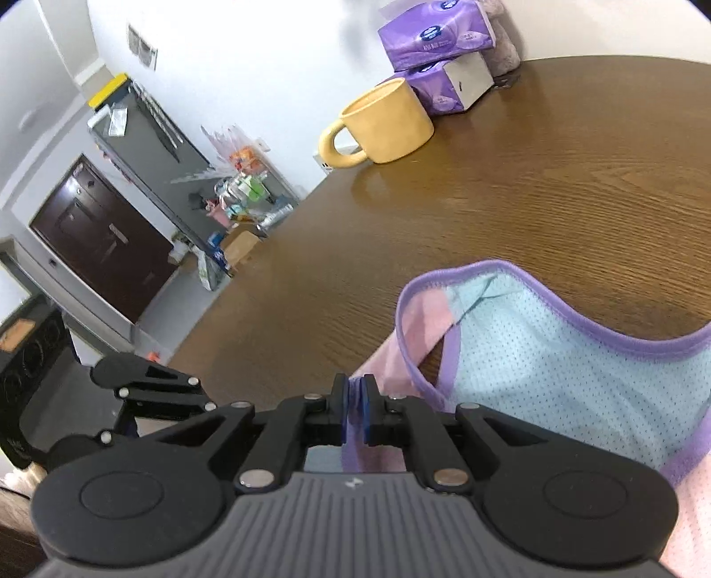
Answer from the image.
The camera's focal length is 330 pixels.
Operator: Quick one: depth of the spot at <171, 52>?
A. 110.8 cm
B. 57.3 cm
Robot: A.
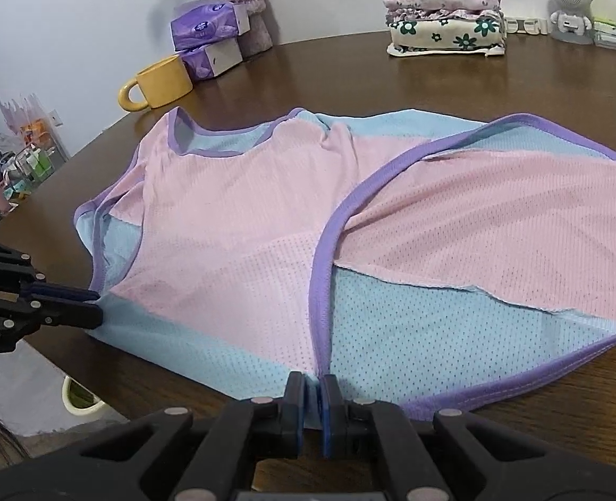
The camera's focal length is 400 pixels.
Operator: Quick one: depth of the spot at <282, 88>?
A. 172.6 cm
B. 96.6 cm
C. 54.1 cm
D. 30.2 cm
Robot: C.
